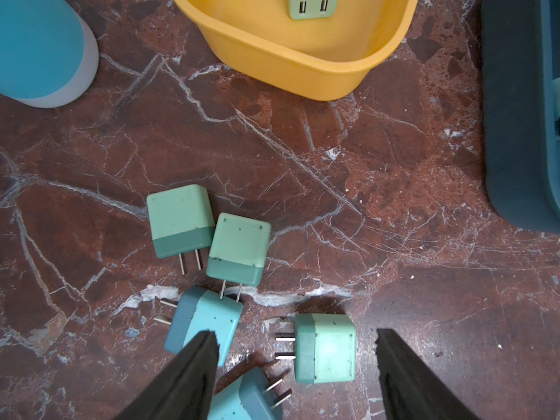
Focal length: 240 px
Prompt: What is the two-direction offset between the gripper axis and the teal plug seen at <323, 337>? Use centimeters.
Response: right by 2.1 centimeters; down by 7.1 centimeters

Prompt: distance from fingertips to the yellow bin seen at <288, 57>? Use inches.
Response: about 5.7 inches

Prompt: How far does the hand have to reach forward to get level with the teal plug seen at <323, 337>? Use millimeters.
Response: about 54 millimeters

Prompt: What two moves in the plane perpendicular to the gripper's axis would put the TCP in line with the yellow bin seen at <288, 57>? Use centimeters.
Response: left by 0.4 centimeters; up by 10.0 centimeters

